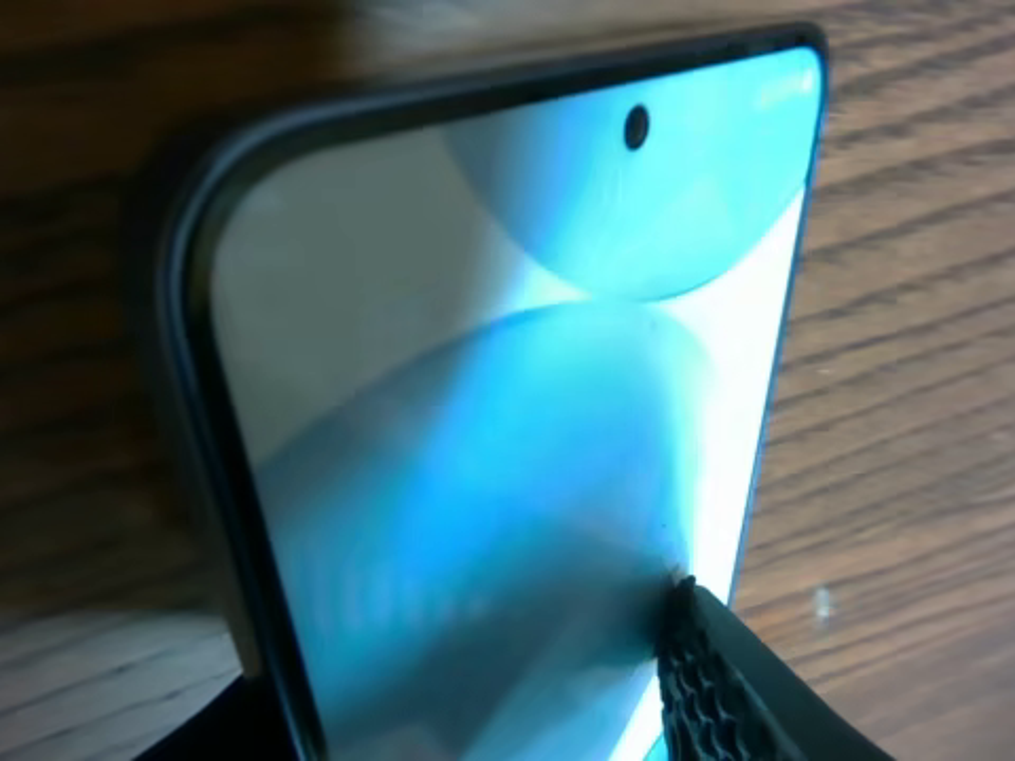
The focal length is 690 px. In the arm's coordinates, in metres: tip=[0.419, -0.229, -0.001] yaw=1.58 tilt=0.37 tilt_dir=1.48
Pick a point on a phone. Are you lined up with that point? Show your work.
Phone: at (459, 265)
Where the gripper would land: (485, 625)
Error right in the picture ~ -0.005 m
Error up in the picture ~ 0.054 m
Picture right, in the arm's axes = (cos(yaw), sin(yaw)) = (cos(1.58), sin(1.58)) = (-0.009, 1.000)
Picture up, in the arm's axes = (-sin(yaw), cos(yaw)) = (-1.000, -0.009)
Move = error right * picture right + error up * picture up = -0.005 * (-0.009, 1.000) + 0.054 * (-1.000, -0.009) = (-0.054, -0.005) m
Goal = tip + move = (0.419, -0.229) + (-0.054, -0.005) = (0.365, -0.234) m
Distance to move = sqrt((-0.054)**2 + (-0.005)**2) = 0.054 m
Lined up (within 0.02 m)? 0.054 >= 0.02, so no
